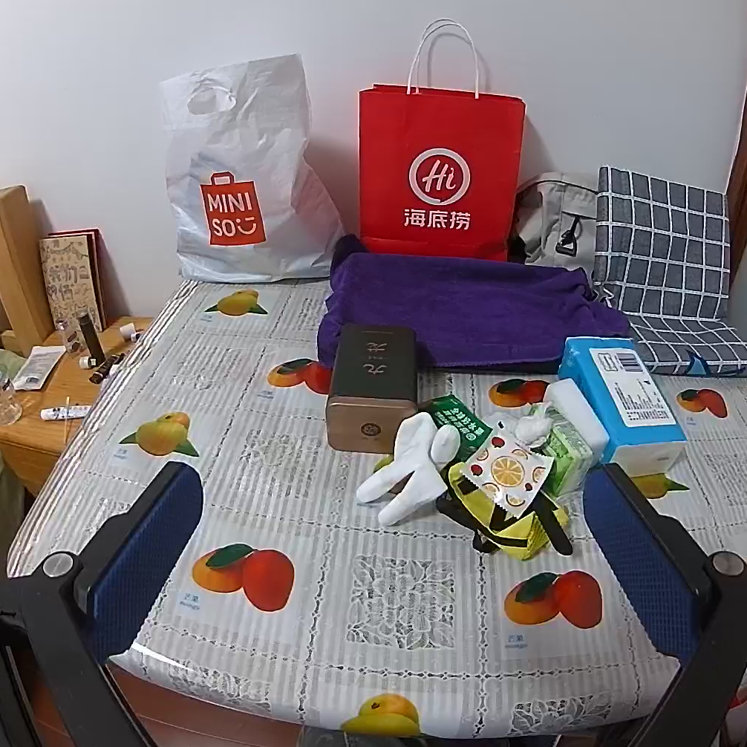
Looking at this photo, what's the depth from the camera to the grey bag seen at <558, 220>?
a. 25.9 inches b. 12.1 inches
a

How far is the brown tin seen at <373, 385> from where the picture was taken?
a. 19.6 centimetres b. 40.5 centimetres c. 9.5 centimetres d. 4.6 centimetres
b

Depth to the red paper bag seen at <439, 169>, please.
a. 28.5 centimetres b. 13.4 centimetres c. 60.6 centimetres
c

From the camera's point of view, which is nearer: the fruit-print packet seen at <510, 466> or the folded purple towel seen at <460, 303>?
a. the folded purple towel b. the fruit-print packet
b

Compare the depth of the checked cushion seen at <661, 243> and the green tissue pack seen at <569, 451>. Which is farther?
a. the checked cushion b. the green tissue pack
a

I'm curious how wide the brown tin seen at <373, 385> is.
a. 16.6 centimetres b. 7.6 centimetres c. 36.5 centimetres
b

